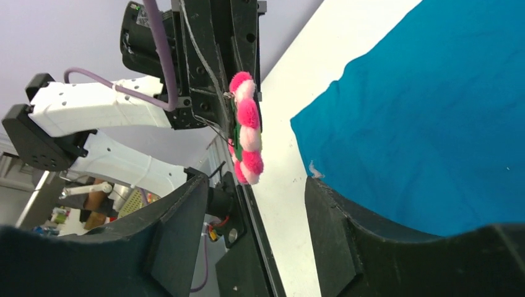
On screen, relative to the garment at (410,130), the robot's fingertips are lower.
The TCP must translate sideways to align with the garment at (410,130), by 0.21 m right.
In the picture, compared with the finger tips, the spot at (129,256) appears lower.
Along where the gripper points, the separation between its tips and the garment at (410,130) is 0.18 m.
